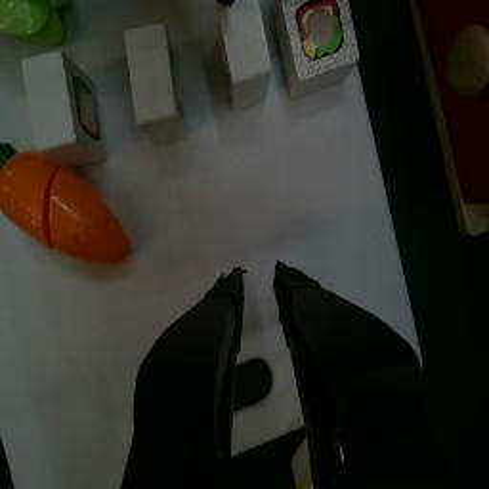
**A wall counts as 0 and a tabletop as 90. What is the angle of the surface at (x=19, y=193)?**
~84°

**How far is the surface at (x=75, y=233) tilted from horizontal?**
~15°

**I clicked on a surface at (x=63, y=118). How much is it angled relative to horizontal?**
~3°

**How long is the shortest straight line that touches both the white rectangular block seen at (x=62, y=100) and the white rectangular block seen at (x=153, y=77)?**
~3 cm

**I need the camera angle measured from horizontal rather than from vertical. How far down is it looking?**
~88°

